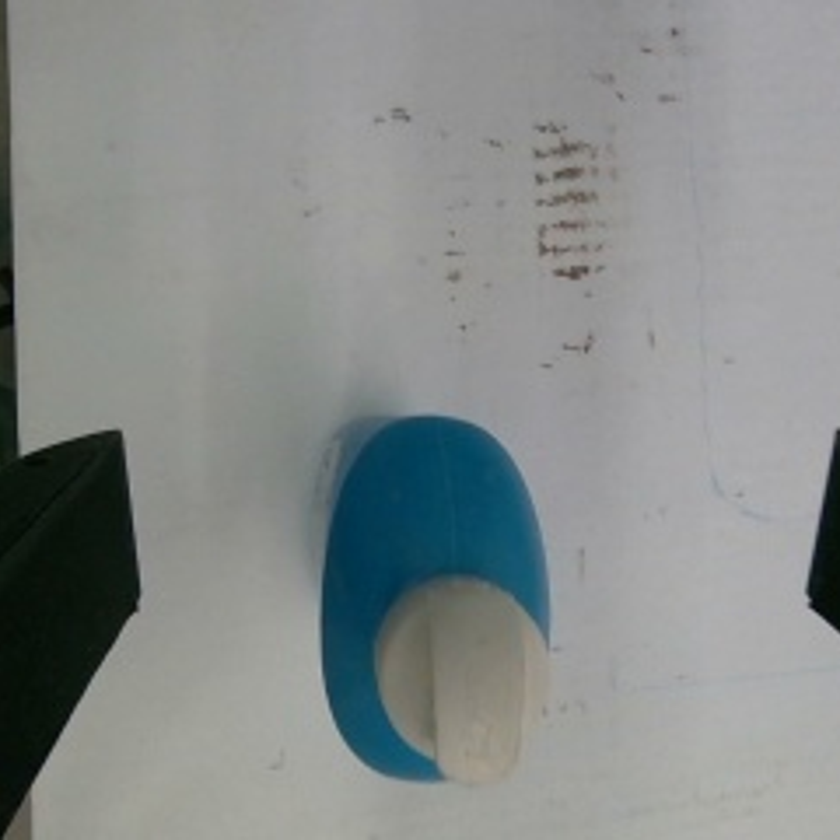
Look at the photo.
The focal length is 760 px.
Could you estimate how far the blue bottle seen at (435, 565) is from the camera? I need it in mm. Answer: 155 mm.
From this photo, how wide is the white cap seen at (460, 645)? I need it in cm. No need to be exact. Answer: 3 cm.
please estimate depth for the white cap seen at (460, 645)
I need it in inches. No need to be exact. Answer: 5 in.
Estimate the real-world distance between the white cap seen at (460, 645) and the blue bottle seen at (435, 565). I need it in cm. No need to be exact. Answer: 2 cm.
